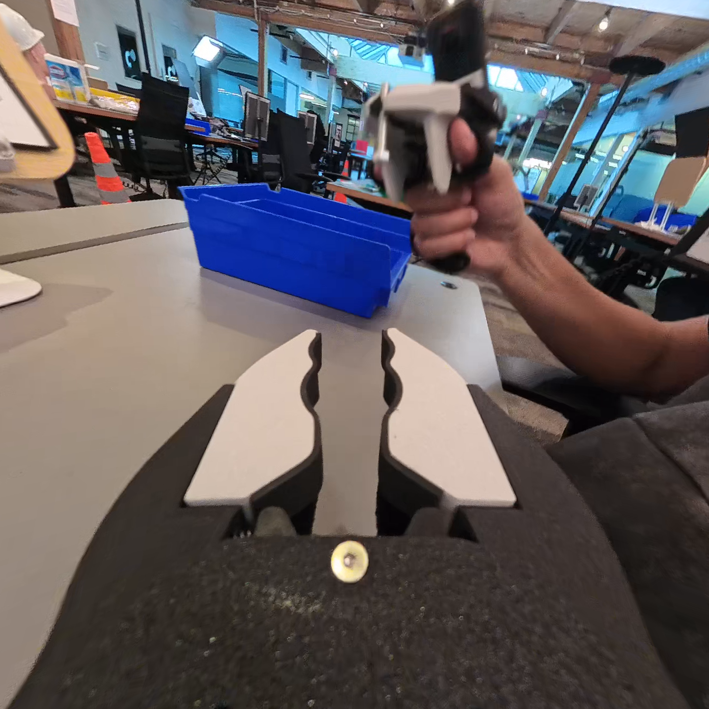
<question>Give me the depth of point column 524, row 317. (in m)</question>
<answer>about 0.357 m</answer>
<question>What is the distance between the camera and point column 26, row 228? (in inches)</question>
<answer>about 17.0 in</answer>
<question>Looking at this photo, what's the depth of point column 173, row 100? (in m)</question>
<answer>about 2.279 m</answer>
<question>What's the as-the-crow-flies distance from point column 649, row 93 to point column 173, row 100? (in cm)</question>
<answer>about 703.4 cm</answer>
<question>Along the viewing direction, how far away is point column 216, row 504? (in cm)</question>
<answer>about 6.1 cm</answer>
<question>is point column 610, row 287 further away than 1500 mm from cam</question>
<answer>yes</answer>
